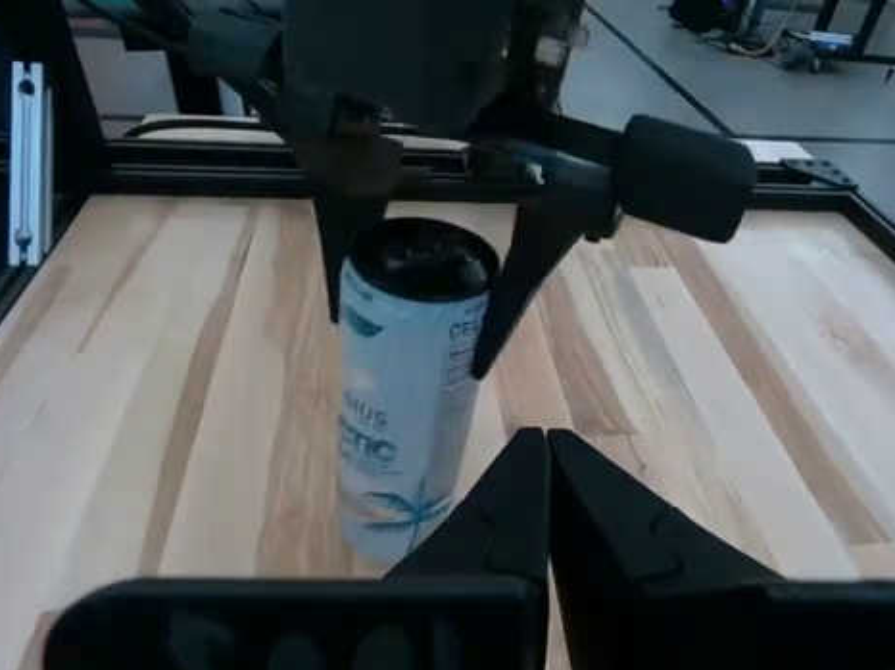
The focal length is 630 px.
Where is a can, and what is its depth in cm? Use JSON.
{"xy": [417, 275], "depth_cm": 20.8}
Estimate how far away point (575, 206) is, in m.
0.208
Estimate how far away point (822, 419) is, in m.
0.417
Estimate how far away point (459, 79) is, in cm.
14.6
